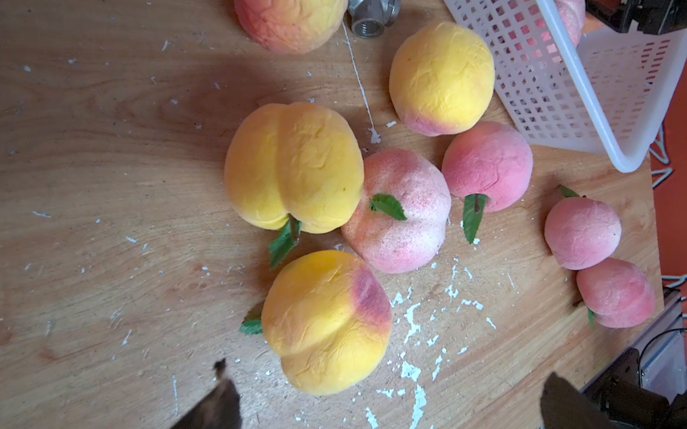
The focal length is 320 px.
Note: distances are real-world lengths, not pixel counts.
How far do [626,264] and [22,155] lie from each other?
1.743 feet

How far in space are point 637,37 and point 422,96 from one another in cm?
34.6

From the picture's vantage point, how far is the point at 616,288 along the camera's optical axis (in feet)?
1.097

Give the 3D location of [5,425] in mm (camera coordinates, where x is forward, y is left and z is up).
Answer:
(181, 166, -99)

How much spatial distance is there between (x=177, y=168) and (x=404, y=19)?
0.218 meters

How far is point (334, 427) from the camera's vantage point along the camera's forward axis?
0.251 m

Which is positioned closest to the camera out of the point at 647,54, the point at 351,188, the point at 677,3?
the point at 351,188

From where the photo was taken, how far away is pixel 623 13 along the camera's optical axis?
271mm

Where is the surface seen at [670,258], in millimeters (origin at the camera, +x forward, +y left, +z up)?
(554, -644, -82)

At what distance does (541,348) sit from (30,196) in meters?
0.465

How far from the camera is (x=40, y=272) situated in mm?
186

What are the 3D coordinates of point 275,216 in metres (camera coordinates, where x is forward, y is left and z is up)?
(0.183, 0.036, -0.001)

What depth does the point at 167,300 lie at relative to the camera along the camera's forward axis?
209 mm

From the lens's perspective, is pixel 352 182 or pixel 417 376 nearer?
pixel 352 182

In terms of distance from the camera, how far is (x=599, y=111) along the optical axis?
22.9 centimetres

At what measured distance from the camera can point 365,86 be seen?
0.265 meters

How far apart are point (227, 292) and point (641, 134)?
37.9 centimetres

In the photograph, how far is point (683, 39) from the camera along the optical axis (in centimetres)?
31.3

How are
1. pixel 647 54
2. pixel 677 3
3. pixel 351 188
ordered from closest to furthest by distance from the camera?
1. pixel 351 188
2. pixel 677 3
3. pixel 647 54

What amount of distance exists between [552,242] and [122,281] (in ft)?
1.293

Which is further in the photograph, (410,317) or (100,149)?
(410,317)

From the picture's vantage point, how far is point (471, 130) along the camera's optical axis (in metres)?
0.257

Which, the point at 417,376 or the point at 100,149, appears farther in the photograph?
the point at 417,376
